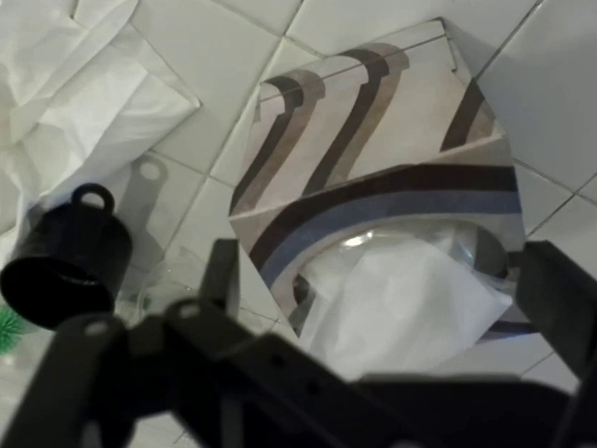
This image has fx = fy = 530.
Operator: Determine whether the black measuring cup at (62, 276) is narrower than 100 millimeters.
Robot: Yes.
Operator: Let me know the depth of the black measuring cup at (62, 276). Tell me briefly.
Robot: It's about 408 millimeters away.
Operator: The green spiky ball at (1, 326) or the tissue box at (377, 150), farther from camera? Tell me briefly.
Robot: The green spiky ball sits farther back.
